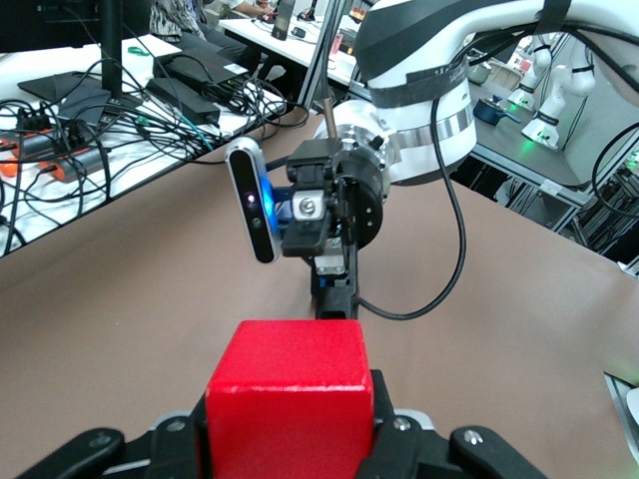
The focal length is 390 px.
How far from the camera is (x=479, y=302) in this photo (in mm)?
814

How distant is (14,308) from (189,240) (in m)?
0.255

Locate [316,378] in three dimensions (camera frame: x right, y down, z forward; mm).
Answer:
(-2, 39, 111)

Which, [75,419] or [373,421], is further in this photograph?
[75,419]

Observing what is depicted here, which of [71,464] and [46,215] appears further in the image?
[46,215]

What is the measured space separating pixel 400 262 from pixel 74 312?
1.946ft

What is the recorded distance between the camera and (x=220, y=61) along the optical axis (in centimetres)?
127.3

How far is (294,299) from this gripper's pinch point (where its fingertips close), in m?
0.469

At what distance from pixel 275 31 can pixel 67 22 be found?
70.51 inches

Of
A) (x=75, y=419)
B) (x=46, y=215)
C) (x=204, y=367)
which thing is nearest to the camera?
(x=75, y=419)

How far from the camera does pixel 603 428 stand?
651 millimetres

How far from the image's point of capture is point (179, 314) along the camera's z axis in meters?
0.532

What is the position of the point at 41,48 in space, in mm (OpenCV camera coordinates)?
(-559, -389, 763)

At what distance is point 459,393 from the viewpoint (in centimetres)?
60.0

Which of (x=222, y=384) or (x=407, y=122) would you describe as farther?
(x=407, y=122)

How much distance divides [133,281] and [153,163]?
1.111 ft

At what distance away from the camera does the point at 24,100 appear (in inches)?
30.36

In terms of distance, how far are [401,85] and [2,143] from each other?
25.72 inches

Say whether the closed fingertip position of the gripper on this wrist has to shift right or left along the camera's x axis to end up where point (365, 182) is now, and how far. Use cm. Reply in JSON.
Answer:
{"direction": "right", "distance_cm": 4.8}

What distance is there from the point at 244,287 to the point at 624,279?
1.219 metres

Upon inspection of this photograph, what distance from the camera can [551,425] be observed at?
2.015 ft

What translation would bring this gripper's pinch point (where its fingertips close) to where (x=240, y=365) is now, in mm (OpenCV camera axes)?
(-15, -25, -46)

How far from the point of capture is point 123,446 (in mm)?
109

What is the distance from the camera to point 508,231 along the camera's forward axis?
1.183 m

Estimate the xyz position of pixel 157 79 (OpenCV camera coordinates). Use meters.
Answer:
(-0.441, -0.439, 1.023)

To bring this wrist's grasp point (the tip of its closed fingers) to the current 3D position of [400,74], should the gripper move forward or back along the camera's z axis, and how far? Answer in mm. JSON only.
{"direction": "forward", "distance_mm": 220}

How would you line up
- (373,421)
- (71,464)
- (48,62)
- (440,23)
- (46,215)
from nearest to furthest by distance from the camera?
(71,464) → (373,421) → (440,23) → (46,215) → (48,62)
